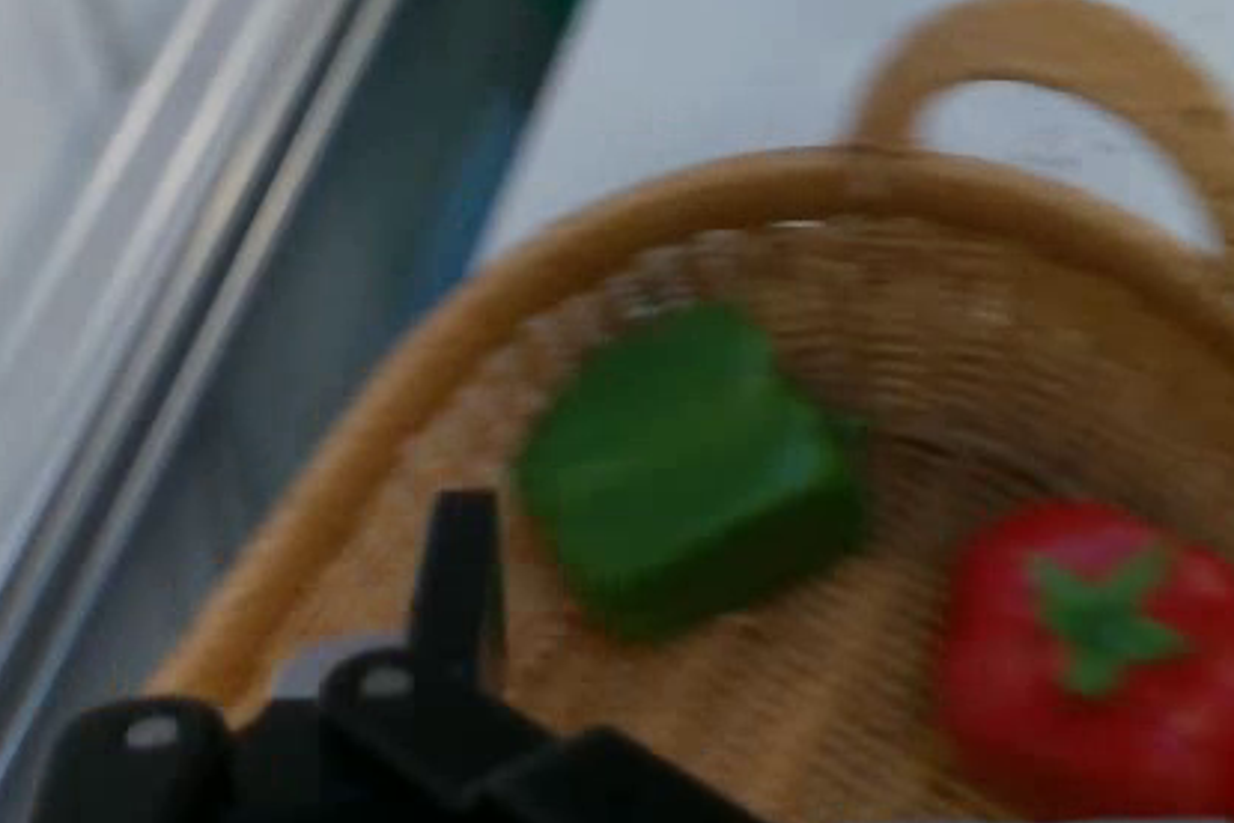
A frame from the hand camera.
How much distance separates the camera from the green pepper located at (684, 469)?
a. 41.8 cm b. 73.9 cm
a

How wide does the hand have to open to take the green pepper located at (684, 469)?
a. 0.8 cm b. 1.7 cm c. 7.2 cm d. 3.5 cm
c

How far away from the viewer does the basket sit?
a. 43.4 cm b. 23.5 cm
a

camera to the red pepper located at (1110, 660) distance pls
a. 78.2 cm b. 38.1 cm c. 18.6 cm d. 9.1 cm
b

